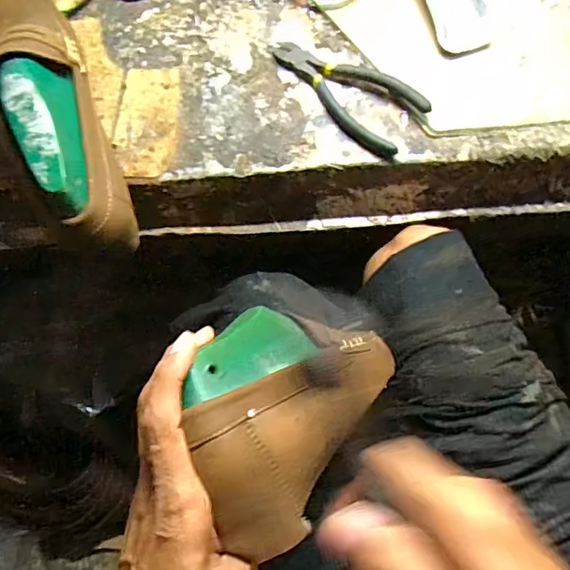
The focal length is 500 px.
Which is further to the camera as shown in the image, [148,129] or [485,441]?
[148,129]

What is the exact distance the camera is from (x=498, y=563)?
179 mm

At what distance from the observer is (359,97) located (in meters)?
0.458

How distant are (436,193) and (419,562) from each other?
0.355 m

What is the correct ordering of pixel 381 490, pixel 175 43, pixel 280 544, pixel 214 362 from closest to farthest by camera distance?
pixel 381 490 → pixel 280 544 → pixel 214 362 → pixel 175 43

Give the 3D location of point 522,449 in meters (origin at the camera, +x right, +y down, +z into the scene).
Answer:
(0.171, 0.118, 0.363)

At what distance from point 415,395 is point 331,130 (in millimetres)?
237

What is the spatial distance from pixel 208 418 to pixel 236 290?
0.791ft

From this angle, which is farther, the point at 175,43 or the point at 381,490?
the point at 175,43

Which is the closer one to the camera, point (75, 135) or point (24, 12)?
point (75, 135)

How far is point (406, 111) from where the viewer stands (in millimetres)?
451

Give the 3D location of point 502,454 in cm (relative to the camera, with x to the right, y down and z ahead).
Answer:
(15.7, 12.2, 36.4)

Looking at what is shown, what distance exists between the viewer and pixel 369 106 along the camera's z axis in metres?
0.454

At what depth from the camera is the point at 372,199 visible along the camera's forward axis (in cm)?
47.4

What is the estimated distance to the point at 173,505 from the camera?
9.95 inches

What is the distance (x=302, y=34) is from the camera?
482 millimetres

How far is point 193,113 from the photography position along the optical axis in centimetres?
45.8

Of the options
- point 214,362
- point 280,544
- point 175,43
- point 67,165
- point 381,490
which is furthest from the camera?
point 175,43

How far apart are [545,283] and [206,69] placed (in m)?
0.714

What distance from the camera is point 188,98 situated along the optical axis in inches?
18.24

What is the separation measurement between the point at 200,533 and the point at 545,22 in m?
0.513

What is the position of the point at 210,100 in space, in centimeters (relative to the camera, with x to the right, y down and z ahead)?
(-6.8, -16.9, 46.2)

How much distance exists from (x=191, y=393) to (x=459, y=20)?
0.427 metres
